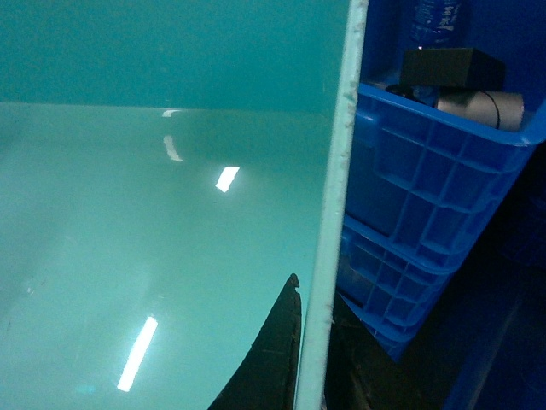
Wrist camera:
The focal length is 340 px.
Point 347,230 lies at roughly 43.1 centimeters from the camera.
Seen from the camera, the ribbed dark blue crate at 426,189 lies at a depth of 31.9 centimeters.
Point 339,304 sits 8.5 centimeters from the camera.
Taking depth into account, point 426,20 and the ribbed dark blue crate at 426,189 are 34.6 centimeters apart.
